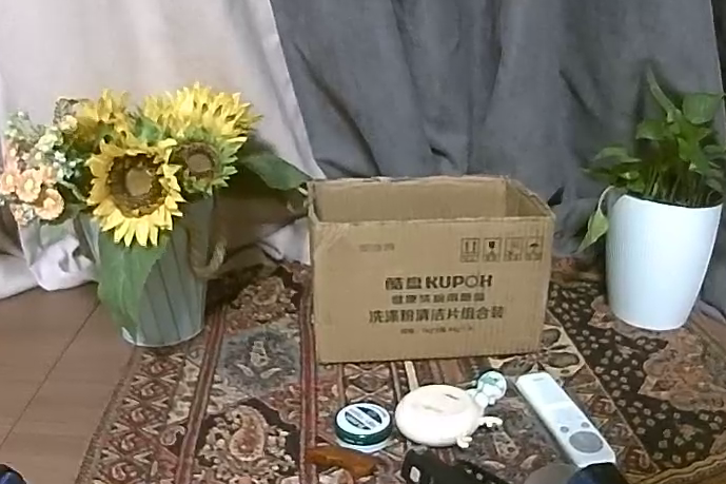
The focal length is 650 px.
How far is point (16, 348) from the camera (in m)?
0.701
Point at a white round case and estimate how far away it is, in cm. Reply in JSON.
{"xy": [436, 414], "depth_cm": 50.0}
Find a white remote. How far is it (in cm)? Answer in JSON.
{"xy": [563, 418], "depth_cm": 51.3}
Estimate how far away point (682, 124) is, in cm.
55.0
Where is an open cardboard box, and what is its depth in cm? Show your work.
Location: (428, 270)
Edges: (311, 273), (551, 262)
Size in the image = √((551 - 311)² + (273 - 262)²) = 240 px
Actual size ≈ 23.0 cm
Depth = focal length · actual size / size in the image = 650 · 23.0 / 240 = 62.3 cm
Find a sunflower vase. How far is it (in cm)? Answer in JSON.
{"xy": [152, 244], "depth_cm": 55.8}
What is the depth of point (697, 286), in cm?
63.1
